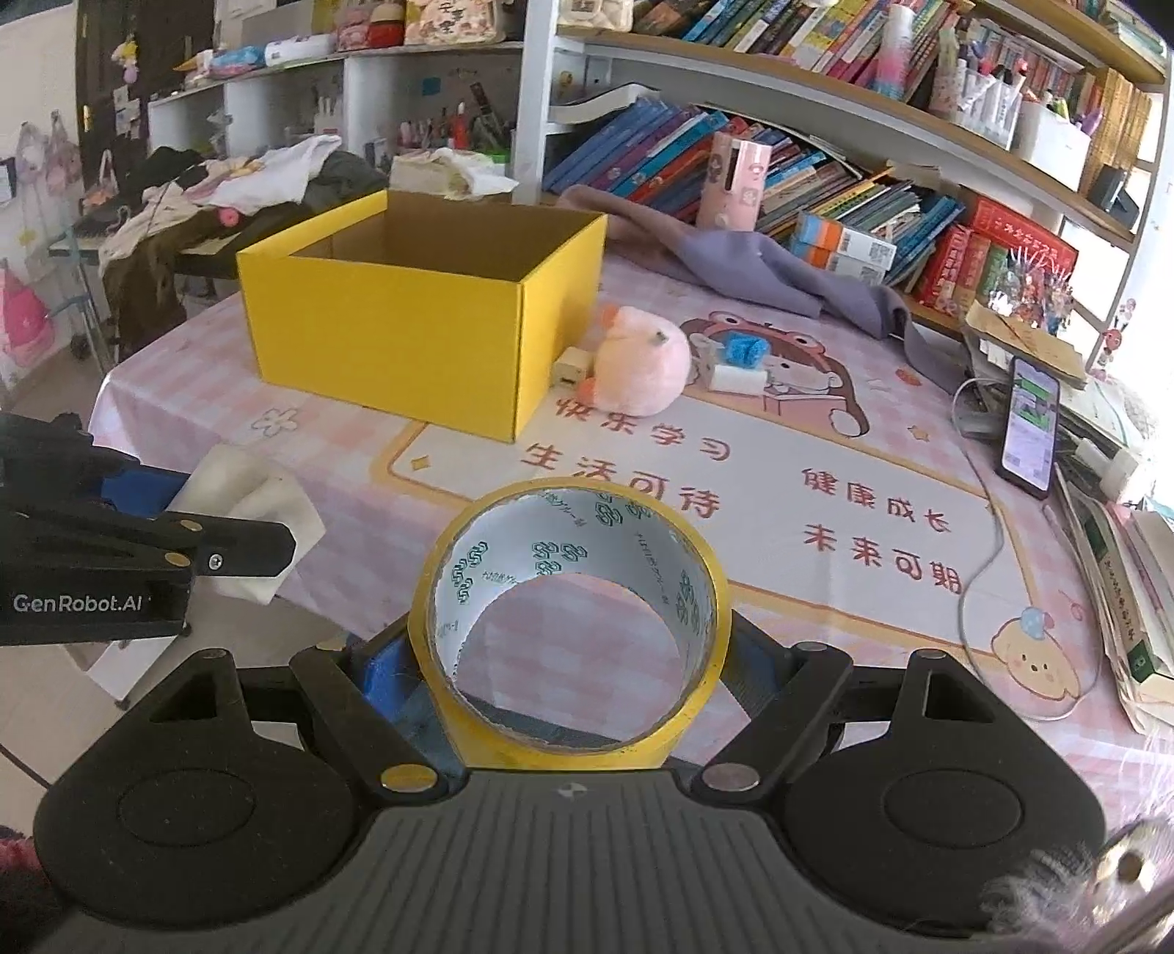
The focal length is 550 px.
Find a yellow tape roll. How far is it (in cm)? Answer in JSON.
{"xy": [560, 525], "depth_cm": 15.5}
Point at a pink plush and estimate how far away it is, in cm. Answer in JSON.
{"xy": [642, 359], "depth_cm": 37.0}
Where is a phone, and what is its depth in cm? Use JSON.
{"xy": [1033, 409], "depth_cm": 43.1}
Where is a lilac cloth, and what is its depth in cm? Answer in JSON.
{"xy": [748, 266], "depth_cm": 60.9}
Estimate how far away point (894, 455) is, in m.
0.425
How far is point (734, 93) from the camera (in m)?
0.714
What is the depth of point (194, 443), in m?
0.373
